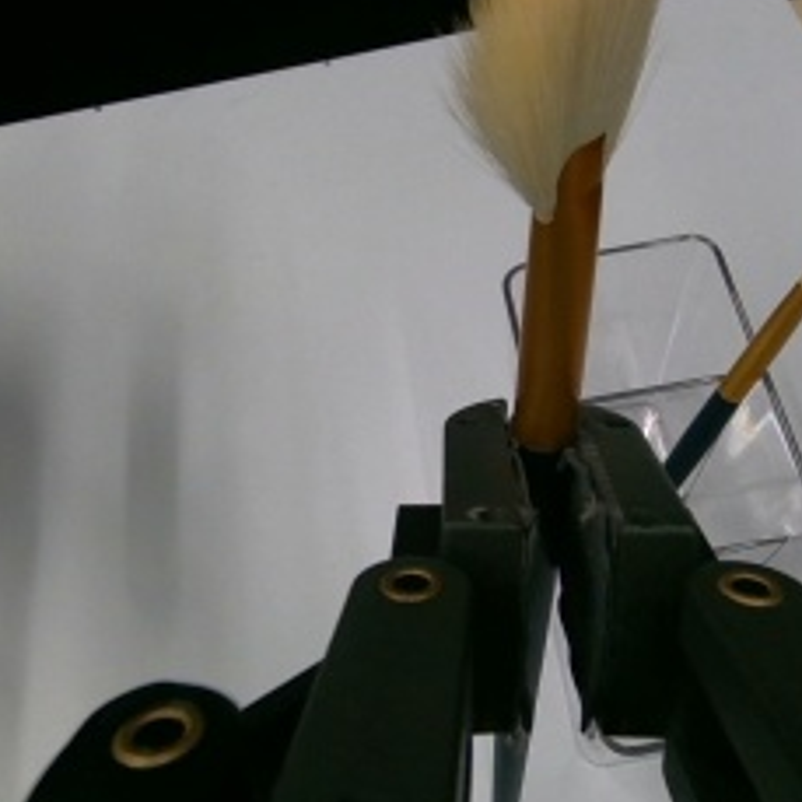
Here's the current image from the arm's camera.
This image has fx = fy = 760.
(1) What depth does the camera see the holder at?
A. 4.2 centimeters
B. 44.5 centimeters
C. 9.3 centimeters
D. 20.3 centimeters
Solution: D. 20.3 centimeters
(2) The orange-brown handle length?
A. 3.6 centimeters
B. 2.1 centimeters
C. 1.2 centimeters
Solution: A. 3.6 centimeters
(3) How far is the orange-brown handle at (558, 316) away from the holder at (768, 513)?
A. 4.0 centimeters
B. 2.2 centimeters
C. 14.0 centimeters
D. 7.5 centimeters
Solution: C. 14.0 centimeters
